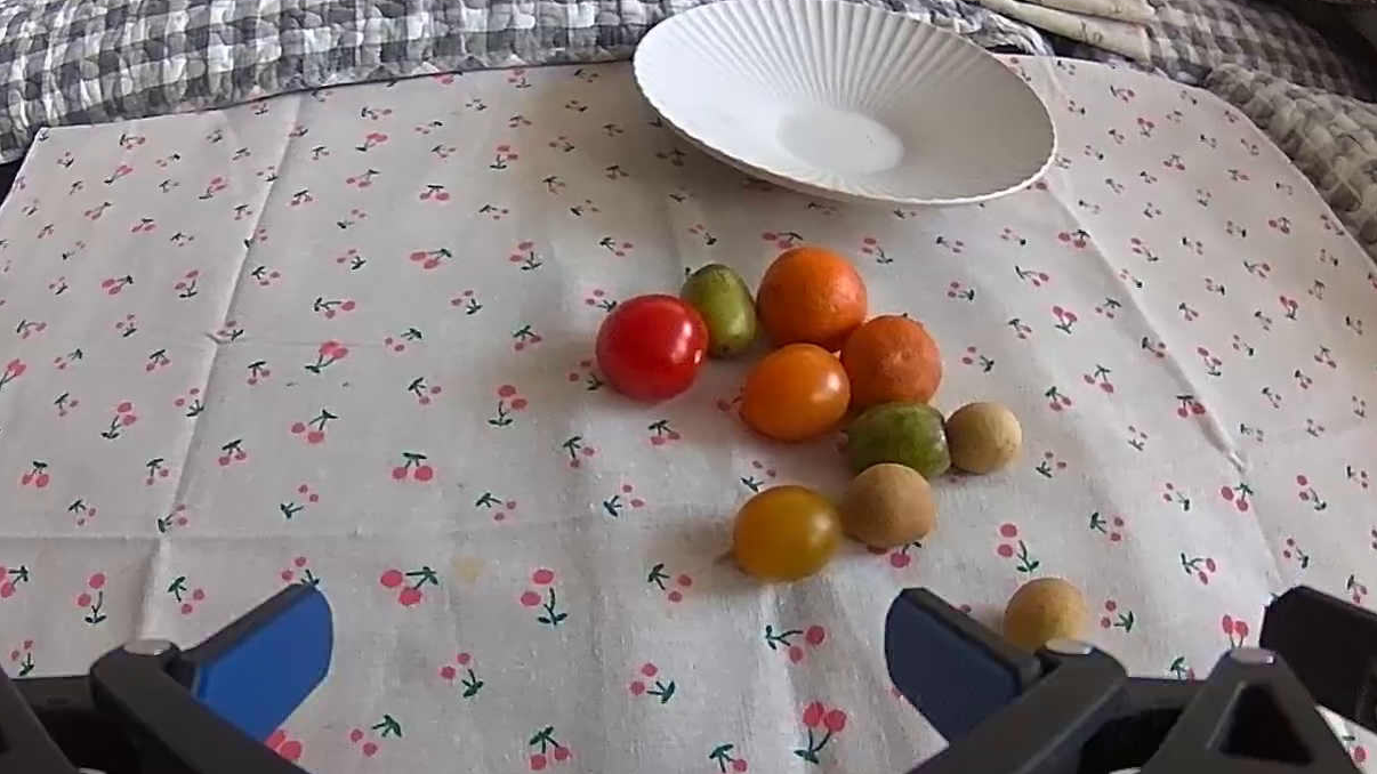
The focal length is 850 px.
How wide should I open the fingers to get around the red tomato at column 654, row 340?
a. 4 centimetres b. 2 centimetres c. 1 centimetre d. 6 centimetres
a
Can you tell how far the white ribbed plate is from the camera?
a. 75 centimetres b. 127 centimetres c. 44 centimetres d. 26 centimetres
c
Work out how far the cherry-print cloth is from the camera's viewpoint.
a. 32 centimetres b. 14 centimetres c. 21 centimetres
a
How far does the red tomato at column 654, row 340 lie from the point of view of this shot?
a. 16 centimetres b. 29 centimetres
b
